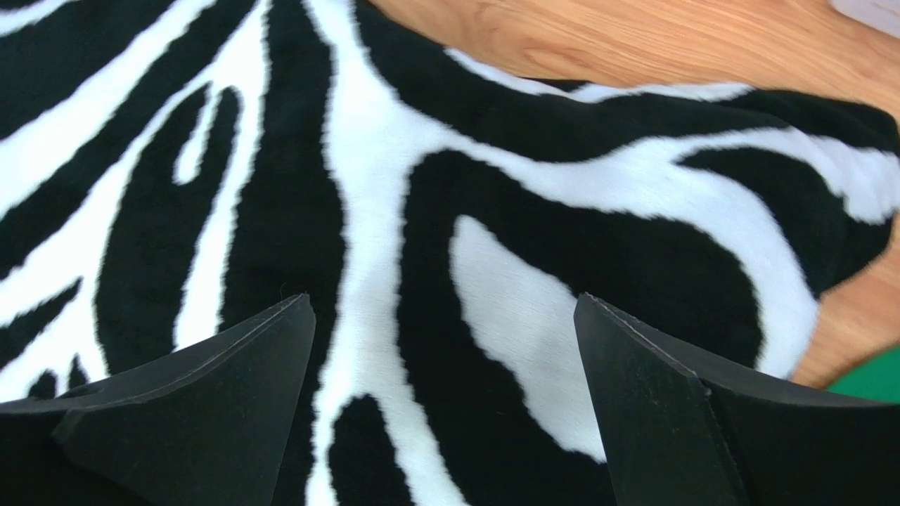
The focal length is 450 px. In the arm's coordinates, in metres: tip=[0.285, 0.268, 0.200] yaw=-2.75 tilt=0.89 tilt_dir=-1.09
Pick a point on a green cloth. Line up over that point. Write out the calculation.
Green cloth: pixel (870, 381)
Going straight down, the gripper lands at: (452, 295)
Offset right in the image: about 0.263 m
Offset up in the image: about -0.072 m
Image right, in the arm's axes = (cos(yaw), sin(yaw)) = (cos(-2.75), sin(-2.75)) = (-0.924, -0.382)
Image up, in the arm's axes = (-sin(yaw), cos(yaw)) = (0.382, -0.924)
Move = offset right * image right + offset up * image up = 0.263 * (-0.924, -0.382) + (-0.072) * (0.382, -0.924) = (-0.271, -0.034) m
Target = tip + move = (0.285, 0.268) + (-0.271, -0.034) = (0.014, 0.234) m
Distance to move = sqrt((-0.271)^2 + (-0.034)^2) = 0.273 m
Already lined up (within 0.02 m)? 0.273 >= 0.02, so no
